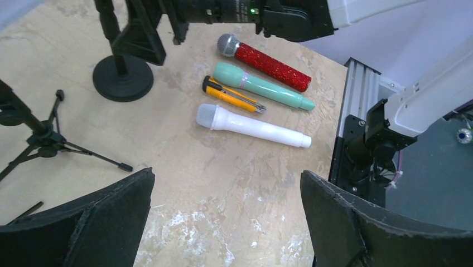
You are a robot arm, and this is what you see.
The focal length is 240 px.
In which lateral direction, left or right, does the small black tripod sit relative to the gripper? Left
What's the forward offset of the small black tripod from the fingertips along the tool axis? 0.133 metres
